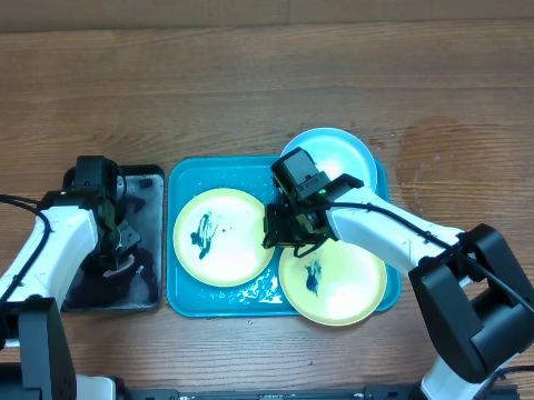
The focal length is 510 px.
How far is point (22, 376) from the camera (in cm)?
43.5
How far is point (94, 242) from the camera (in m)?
0.62
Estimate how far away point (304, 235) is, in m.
0.78
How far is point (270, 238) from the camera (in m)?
0.81
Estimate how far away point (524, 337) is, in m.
0.47
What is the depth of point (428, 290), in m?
0.46
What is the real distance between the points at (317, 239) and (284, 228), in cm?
6.8
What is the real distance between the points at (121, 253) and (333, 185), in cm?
34.8
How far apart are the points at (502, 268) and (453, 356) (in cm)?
9.6
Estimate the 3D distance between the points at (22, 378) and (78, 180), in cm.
32.7
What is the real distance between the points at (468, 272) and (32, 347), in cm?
41.7
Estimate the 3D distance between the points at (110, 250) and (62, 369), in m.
0.31
